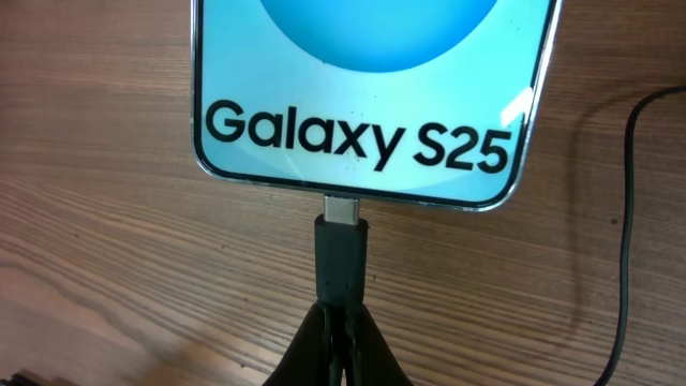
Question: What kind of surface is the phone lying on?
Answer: A brown wood-grain surface

Question: distance camera the charger connector near [342, 257]
In cm, please. Digits only.
Answer: 8.5

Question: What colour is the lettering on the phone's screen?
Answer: Black

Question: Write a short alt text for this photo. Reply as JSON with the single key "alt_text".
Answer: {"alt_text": "A black gripper holding a plug at the bottom edge of a phone lying on a wooden surface, with a black cable to the right"}

